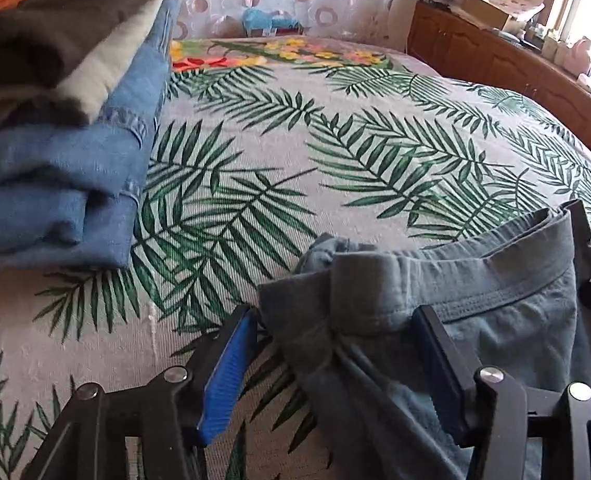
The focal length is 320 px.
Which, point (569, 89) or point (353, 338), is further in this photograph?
point (569, 89)

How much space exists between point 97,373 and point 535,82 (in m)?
1.698

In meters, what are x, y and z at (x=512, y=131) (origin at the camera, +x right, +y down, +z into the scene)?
(0.233, -0.120, 0.279)

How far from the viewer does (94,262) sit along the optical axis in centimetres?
12.6

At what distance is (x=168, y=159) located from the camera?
0.645 feet

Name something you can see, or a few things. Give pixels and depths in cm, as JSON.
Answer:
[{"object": "wooden cabinet", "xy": [549, 81], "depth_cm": 97.5}, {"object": "palm-print bedspread", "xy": [341, 144], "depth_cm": 22.0}]

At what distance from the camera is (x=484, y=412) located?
61mm

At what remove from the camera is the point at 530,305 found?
119 millimetres

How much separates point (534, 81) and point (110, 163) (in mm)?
1649

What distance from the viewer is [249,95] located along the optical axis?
25.9 cm

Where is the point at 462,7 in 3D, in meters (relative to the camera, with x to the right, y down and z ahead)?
(0.946, -1.401, 1.358)

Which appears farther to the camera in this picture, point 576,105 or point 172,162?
point 576,105

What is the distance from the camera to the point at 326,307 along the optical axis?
121 mm

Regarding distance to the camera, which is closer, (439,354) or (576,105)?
(439,354)

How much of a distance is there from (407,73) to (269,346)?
35.1cm

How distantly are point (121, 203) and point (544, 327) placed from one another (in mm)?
209

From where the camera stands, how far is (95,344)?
117mm

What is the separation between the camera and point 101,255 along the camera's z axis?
0.414 ft
